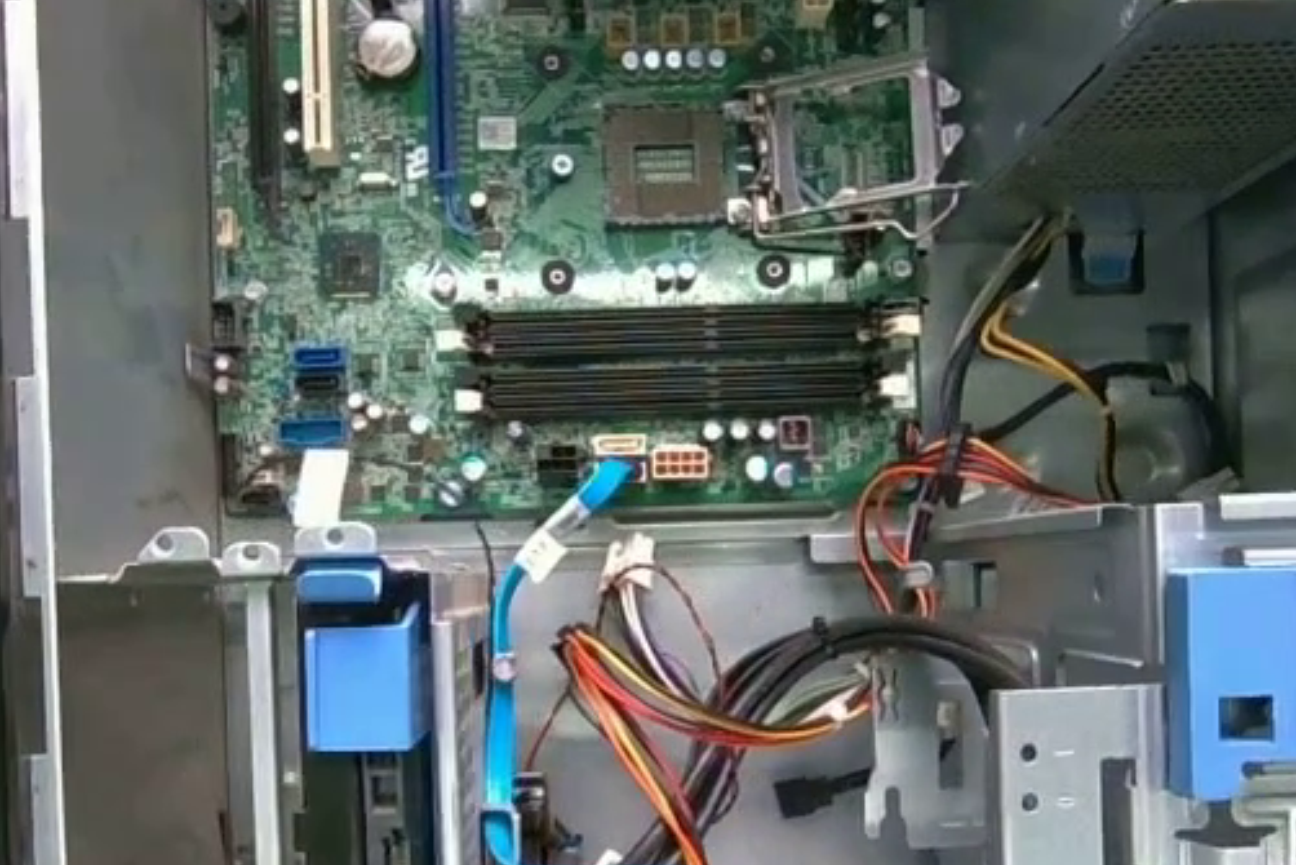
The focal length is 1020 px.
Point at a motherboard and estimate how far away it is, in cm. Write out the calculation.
Position in the image: (566, 205)
Edges: (215, 233), (925, 233)
Apparent size = 925 − 215 = 710 px
Actual size ≈ 24.0 cm
Depth = focal length × actual size ÷ apparent size = 1020 × 24.0 ÷ 710 = 34.5 cm
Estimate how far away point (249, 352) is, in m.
0.353
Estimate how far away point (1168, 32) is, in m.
0.224
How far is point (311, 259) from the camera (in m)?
0.354
